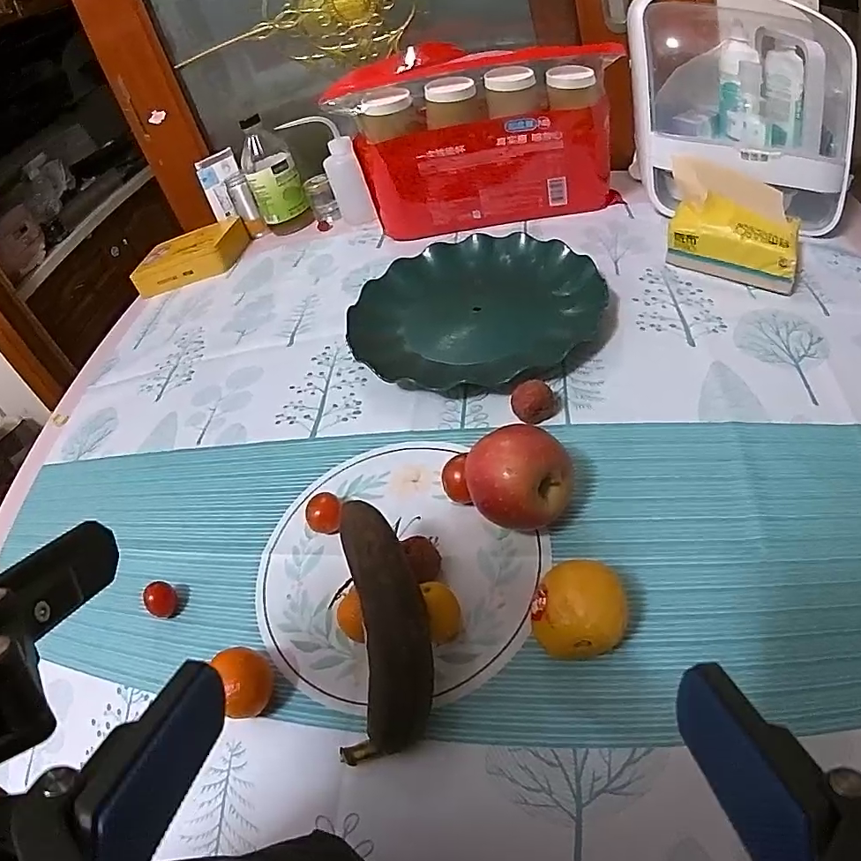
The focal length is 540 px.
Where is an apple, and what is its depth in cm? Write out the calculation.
Pixel: (515, 468)
Endpoints: (465, 477), (572, 477)
Size in the image = 572 - 465 = 107 px
Actual size ≈ 6.4 cm
Depth = focal length · actual size / size in the image = 540 · 6.4 / 107 = 32.3 cm
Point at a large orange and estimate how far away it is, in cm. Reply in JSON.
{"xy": [245, 671], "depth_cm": 29.3}
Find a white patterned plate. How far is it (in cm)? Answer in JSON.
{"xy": [495, 568], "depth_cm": 33.6}
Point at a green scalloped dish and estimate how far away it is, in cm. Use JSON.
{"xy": [481, 309], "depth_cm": 47.9}
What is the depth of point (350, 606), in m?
0.306
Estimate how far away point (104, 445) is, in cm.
50.9
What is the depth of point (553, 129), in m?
0.468
